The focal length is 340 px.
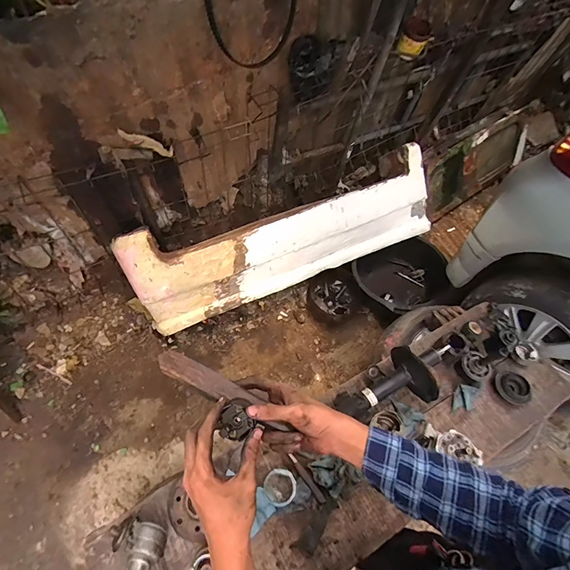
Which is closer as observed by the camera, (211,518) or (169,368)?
(211,518)

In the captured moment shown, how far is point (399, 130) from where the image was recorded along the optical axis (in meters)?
1.79

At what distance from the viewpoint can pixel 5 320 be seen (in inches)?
47.11

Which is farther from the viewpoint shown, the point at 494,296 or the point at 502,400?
the point at 494,296

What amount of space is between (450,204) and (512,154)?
0.70 meters

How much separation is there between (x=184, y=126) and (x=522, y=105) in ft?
7.30

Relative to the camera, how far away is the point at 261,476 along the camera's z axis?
803 mm

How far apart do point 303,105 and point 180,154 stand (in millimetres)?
505

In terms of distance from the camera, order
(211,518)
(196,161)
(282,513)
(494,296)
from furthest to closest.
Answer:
(494,296) > (196,161) > (282,513) > (211,518)

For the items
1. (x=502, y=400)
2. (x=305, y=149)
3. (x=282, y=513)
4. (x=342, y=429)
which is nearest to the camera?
(x=342, y=429)

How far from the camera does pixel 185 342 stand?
1.47m

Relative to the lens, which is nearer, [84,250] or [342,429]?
[342,429]

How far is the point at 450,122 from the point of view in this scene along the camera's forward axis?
1.87 meters

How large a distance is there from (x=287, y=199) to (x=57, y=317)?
1.14 meters

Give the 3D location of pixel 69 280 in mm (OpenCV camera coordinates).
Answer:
(-857, -19, 1369)

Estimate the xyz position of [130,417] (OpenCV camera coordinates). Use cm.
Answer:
(-58.4, 49.8, 130.0)

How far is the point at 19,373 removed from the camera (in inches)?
50.80

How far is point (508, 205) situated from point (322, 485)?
1120 mm

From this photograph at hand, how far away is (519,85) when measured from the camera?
207.4 centimetres

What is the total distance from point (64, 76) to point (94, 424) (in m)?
1.12

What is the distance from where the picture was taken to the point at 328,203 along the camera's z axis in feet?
4.67

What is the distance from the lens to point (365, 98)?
4.019 ft

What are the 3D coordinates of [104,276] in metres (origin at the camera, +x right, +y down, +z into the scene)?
(-0.781, -0.038, 1.492)
